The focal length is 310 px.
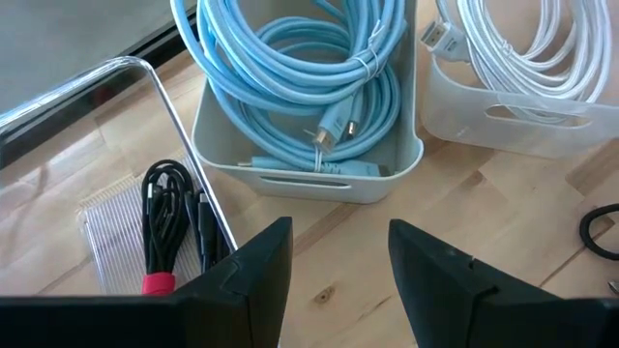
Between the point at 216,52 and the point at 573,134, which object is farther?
the point at 573,134

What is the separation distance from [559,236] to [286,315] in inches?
8.09

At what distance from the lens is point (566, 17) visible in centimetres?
26.1

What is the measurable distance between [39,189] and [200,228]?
0.599 ft

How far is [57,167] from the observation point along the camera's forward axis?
29.1 centimetres

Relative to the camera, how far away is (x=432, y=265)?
0.243ft

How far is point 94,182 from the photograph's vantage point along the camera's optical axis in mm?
282

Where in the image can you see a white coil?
(522, 48)

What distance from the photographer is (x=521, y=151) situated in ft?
0.788

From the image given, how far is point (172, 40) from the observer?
0.306 m

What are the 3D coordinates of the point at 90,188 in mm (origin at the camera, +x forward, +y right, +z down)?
(281, -201, 10)

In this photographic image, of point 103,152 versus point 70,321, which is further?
point 103,152

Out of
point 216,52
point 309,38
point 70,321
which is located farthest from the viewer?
point 309,38

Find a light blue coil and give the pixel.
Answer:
[309,77]

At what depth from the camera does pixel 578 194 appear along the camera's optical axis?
230 mm

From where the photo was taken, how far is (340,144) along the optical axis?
0.746 ft

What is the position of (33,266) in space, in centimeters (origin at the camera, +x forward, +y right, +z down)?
(26.5, -23.8, 7.6)

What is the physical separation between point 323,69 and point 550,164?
0.192 meters

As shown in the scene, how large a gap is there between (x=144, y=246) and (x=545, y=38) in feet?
1.172
